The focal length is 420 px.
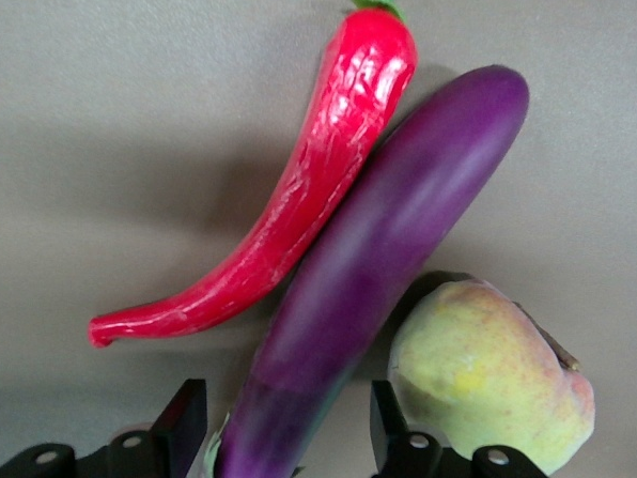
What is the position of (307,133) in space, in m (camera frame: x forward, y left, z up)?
(0.133, 0.004, 0.034)

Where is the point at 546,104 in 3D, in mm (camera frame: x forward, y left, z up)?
(170, -94, 55)

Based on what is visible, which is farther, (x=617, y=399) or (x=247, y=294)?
(x=617, y=399)

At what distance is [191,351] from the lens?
0.17 metres

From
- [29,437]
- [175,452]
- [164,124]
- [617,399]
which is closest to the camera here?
[175,452]

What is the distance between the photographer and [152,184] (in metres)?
0.15

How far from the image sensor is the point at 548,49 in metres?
0.16

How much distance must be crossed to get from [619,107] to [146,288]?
0.691 feet

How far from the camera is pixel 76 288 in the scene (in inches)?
6.06

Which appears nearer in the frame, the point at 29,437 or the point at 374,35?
the point at 374,35

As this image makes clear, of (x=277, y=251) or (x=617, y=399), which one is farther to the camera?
(x=617, y=399)

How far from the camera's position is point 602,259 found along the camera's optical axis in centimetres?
20.4

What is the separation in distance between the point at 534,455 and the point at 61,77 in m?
0.20

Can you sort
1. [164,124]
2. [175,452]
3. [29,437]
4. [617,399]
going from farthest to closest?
[617,399] → [29,437] → [164,124] → [175,452]

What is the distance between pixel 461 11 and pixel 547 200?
90 mm

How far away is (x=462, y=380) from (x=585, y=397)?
0.05 meters

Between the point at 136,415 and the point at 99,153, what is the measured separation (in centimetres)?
11.2

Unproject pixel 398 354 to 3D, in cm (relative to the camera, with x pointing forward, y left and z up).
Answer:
(16.1, -3.1, -4.5)

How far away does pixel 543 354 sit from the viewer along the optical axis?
0.475ft

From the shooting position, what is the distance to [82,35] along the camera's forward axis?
129 millimetres

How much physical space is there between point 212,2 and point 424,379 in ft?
0.48

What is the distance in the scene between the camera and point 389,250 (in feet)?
0.45

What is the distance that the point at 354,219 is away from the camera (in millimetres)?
138
